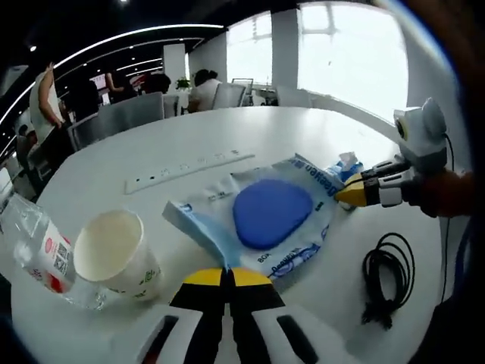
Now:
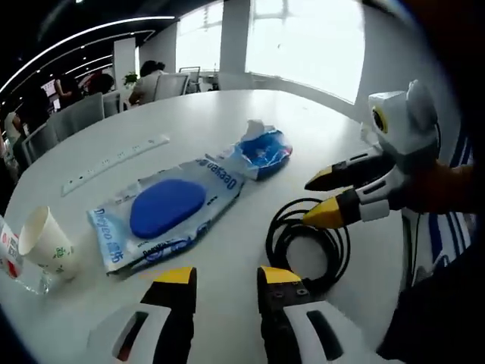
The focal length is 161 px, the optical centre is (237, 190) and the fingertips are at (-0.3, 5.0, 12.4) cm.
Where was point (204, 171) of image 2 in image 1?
[303, 173]
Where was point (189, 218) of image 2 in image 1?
[305, 227]
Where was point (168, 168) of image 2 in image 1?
[262, 167]
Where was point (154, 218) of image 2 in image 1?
[267, 223]
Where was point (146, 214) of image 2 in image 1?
[256, 219]
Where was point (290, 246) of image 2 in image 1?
[379, 271]
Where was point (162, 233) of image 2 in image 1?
[279, 242]
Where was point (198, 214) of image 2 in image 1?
[311, 220]
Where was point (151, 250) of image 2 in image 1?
[280, 264]
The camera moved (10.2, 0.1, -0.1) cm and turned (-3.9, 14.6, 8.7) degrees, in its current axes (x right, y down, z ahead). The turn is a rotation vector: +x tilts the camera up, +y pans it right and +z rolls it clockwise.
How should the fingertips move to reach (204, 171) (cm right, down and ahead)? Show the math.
In image 1: (303, 173)
Lens distortion: too large to triangulate
Depth ≈ 24.5 cm
Right of the camera ≈ -5.1 cm
Down from the camera ≈ -3.1 cm
Offset = (right, down, depth) − fingertips = (-5.1, -3.1, 24.5) − (-0.3, 5.0, 12.4) = (-4.8, -8.1, 12.1) cm
Would the fingertips close on that exact spot? no
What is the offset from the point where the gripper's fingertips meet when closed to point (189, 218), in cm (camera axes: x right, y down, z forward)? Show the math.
In image 1: (305, 227)
Lens distortion: too large to triangulate
Depth ≈ 18.7 cm
Right of the camera ≈ -5.8 cm
Down from the camera ≈ 3.4 cm
Offset = (right, down, depth) − fingertips = (-5.8, 3.4, 18.7) − (-0.3, 5.0, 12.4) = (-5.5, -1.6, 6.3) cm
Would the fingertips close on that exact spot? no
